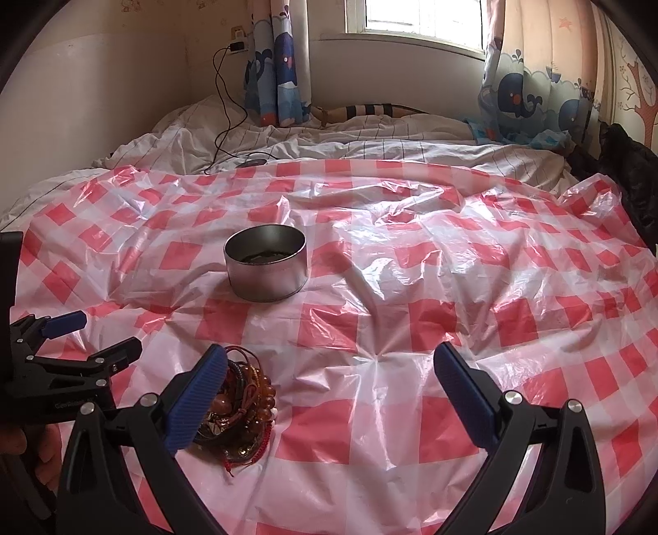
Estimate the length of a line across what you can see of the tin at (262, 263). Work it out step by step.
True size ≈ 9.0 cm
Edge pixels: (227, 268), (306, 258)
Apparent size = sqrt((306 - 227)^2 + (268 - 258)^2) = 80 px
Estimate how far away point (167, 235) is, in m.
0.361
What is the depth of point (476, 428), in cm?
6.5
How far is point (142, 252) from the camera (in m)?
0.330
